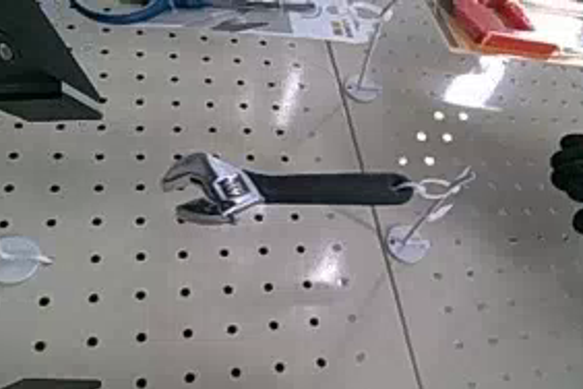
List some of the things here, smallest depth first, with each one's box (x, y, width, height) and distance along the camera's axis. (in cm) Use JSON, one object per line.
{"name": "white pegboard hook", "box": [387, 168, 88, 95], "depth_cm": 36.2}
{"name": "white pegboard hook", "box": [345, 0, 54, 103], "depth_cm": 44.0}

